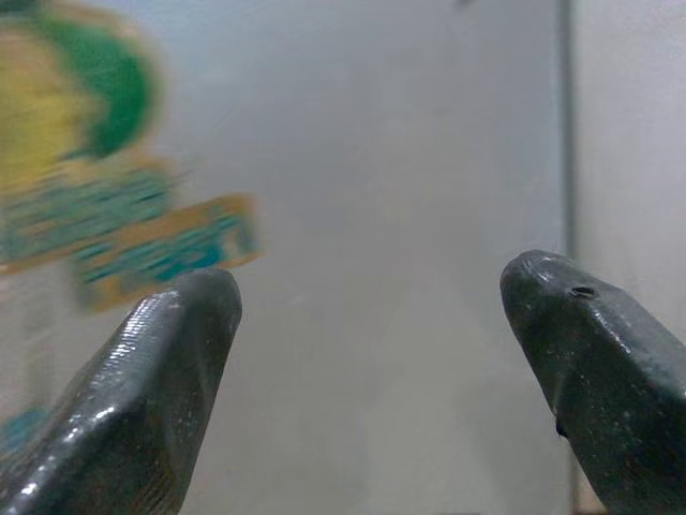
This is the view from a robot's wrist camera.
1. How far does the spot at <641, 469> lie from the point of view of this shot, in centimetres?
Approximately 6.1 centimetres.
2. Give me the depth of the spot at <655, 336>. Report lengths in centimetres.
Approximately 6.4 centimetres.
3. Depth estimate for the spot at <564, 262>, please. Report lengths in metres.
Approximately 0.091 metres.
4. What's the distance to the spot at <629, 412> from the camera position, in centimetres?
Approximately 6.2 centimetres.
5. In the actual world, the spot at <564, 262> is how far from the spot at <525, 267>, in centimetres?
Approximately 0.8 centimetres.
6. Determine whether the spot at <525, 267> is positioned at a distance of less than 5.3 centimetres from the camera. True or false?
False.
